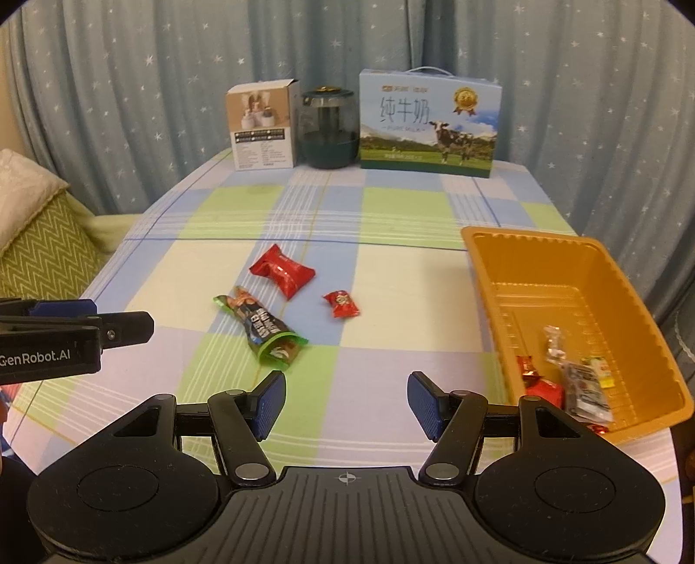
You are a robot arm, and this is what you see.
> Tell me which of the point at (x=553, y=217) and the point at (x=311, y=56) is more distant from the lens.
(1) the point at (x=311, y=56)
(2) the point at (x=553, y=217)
1
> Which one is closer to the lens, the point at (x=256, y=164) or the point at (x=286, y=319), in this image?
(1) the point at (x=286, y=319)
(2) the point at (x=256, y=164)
1
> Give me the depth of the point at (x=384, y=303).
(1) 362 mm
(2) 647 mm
1
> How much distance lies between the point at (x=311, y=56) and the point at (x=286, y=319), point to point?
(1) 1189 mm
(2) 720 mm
2
